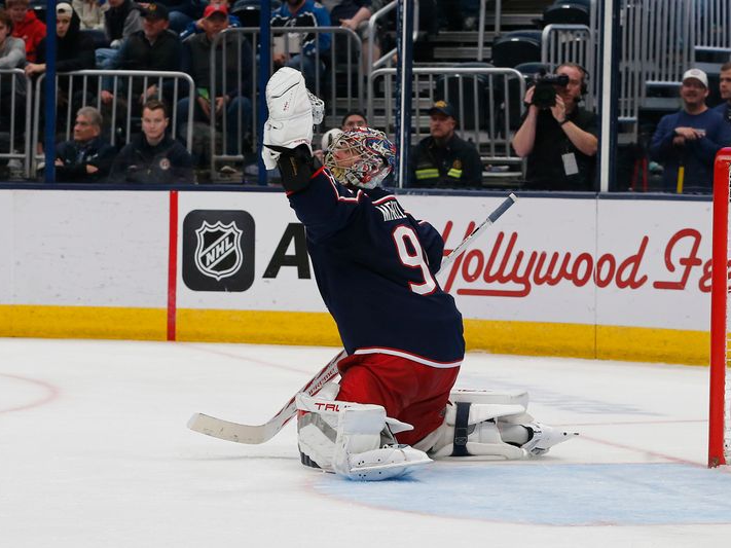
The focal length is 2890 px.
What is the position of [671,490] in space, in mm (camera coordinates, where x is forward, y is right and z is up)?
(8272, 877, -621)

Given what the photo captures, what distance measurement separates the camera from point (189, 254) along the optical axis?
16.5 meters

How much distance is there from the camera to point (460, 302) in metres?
15.9

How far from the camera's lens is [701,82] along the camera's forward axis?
1575cm

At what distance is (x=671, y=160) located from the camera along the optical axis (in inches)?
622

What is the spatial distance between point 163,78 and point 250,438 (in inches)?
351

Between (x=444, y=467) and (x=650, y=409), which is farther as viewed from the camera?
(x=650, y=409)

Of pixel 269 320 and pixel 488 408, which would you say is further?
pixel 269 320

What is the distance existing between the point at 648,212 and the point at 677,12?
270cm

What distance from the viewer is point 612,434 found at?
1055cm

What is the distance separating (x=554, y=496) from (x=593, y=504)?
241 mm

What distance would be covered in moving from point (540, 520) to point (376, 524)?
1.49 ft

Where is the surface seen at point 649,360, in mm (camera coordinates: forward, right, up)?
(15192, 1491, -454)

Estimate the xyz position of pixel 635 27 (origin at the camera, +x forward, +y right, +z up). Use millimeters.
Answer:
(17466, 1634, 1491)

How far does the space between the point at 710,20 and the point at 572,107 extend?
157 centimetres

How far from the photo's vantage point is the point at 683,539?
6936 millimetres

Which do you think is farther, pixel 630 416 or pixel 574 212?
pixel 574 212

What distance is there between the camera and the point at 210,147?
17.9 meters

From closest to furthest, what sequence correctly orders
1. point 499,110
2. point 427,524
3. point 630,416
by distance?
point 427,524, point 630,416, point 499,110

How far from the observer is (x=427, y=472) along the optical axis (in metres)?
8.82

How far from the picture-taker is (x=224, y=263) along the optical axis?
54.2 ft

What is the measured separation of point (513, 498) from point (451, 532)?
3.23 ft

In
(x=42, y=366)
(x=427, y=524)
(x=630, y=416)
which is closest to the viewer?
(x=427, y=524)
